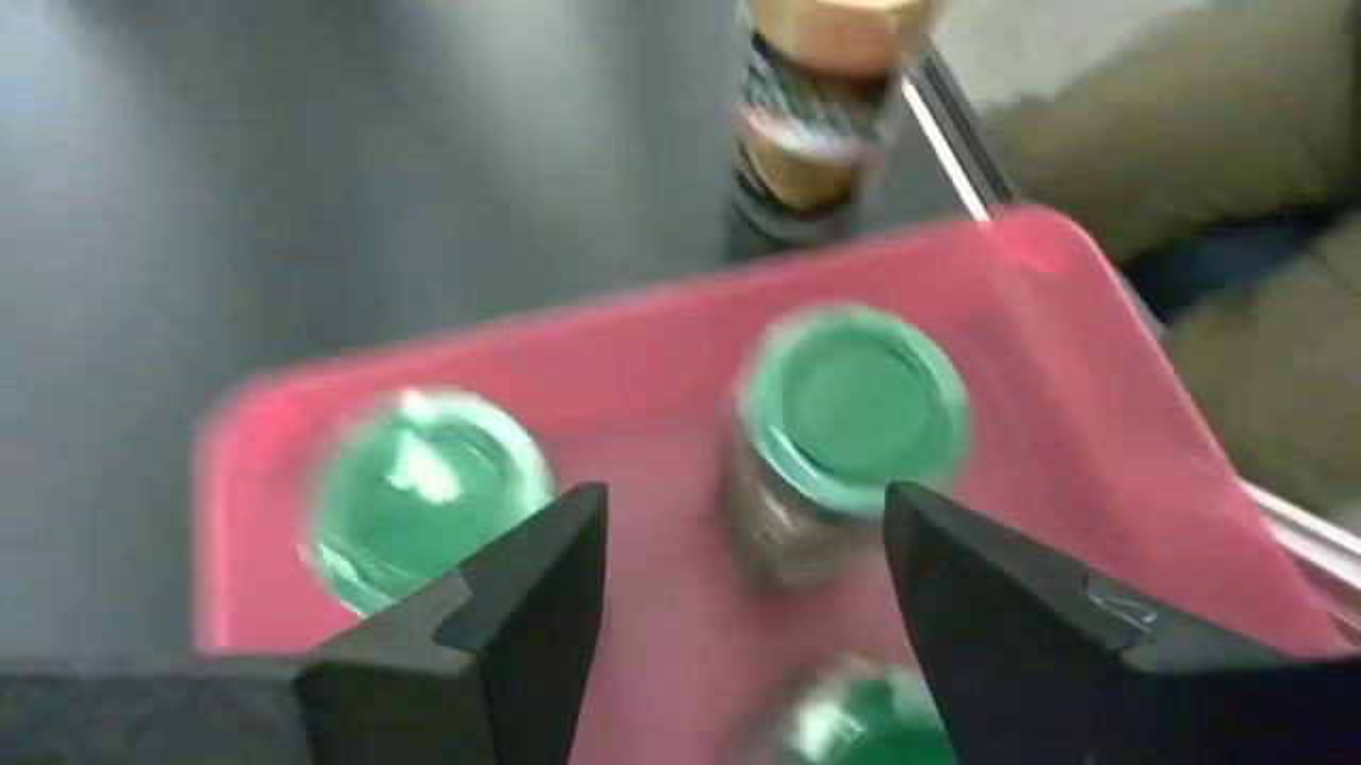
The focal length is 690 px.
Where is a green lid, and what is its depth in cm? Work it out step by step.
Pixel: (437, 479)
Edges: (309, 557), (515, 422)
Apparent span = √((515 − 309)² + (557 − 422)²) = 246 px
Real span ≈ 4.5 cm
Depth = focal length × real span ÷ apparent span = 690 × 4.5 ÷ 246 = 12.6 cm
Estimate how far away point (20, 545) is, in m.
0.236
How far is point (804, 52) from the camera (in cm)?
20.2
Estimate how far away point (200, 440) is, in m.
0.252
